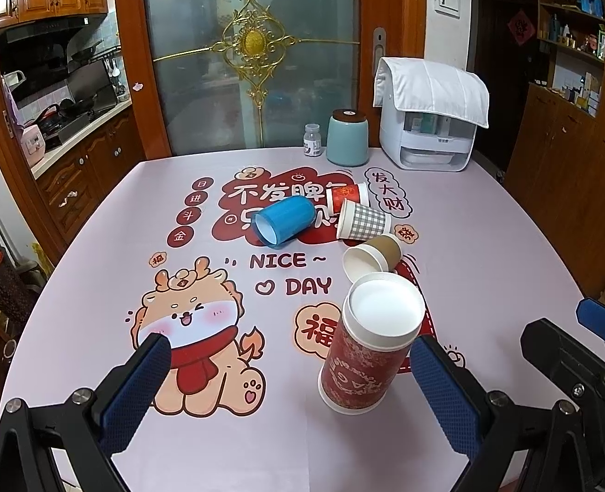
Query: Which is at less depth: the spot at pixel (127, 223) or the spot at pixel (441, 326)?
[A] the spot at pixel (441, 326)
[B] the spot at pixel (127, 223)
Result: A
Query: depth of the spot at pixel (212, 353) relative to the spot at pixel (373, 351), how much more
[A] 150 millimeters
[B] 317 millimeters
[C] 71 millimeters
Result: A
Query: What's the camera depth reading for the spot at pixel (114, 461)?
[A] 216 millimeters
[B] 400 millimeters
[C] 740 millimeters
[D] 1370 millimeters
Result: A
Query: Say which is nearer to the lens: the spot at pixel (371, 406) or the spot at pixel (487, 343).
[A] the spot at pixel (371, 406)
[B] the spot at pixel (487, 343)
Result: A
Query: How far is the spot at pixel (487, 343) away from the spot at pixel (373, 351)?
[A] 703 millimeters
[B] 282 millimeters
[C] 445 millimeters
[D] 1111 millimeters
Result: B
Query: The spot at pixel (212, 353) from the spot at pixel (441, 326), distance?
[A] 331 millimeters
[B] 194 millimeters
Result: A
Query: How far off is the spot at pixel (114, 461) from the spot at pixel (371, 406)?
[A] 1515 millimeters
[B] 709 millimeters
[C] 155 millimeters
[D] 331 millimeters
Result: D
